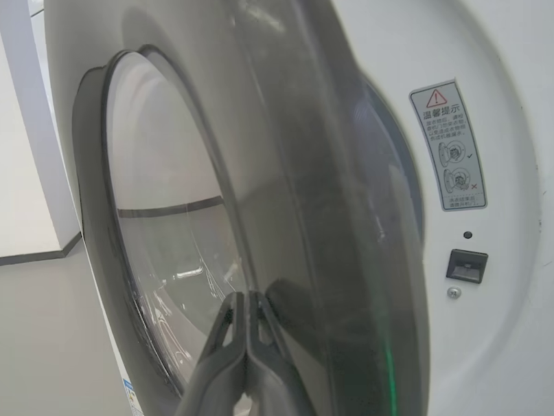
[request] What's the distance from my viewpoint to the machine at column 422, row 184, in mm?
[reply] Depth: 215 millimeters.
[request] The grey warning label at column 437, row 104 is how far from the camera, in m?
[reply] Its depth is about 0.194 meters.
